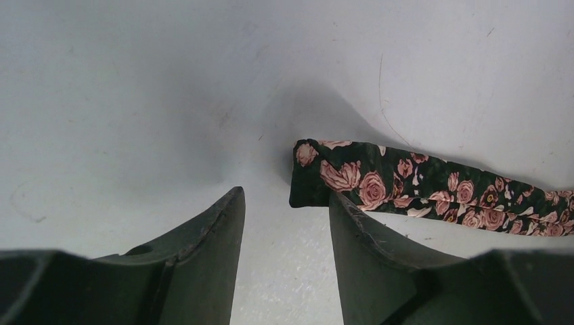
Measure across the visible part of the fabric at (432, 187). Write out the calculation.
Actual size: about 4.9 cm
Opposite edges: (429, 218), (437, 157)
Size in the image = sqrt((437 - 429)^2 + (218 - 157)^2) = 62 px
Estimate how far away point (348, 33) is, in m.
0.17
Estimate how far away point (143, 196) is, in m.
0.14
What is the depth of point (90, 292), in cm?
3.9
